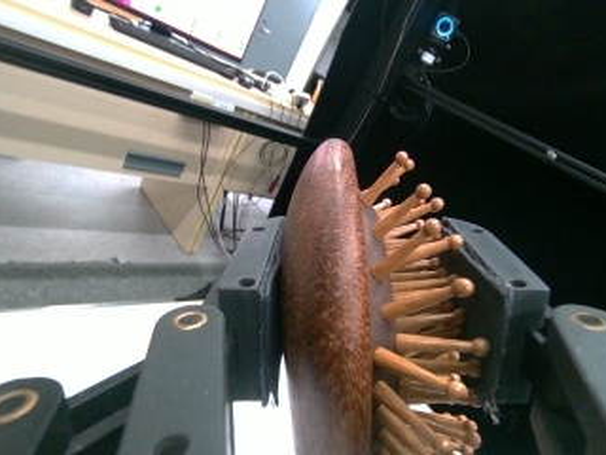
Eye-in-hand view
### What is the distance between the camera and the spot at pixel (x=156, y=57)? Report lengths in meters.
1.239m

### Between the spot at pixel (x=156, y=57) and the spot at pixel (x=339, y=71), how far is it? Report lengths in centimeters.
57.0cm

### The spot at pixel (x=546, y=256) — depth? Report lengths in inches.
44.6in

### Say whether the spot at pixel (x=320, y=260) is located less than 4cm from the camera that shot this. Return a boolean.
False

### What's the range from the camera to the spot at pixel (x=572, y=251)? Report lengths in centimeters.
108.0cm

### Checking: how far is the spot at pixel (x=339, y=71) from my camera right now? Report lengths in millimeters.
1342mm

